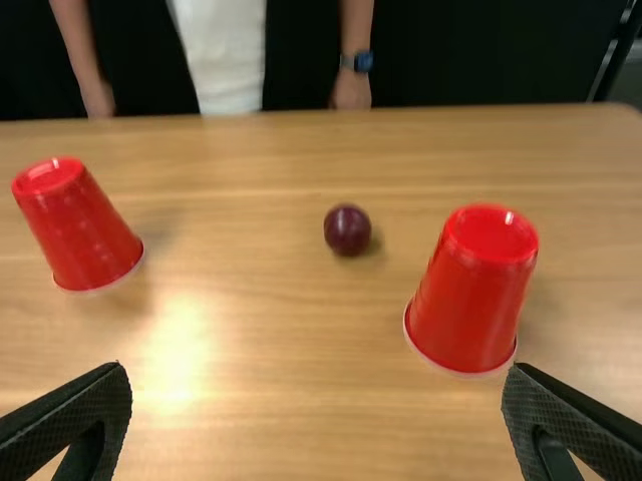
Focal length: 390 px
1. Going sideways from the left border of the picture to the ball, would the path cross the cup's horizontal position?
No
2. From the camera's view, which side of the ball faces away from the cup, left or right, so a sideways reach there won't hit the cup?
Left
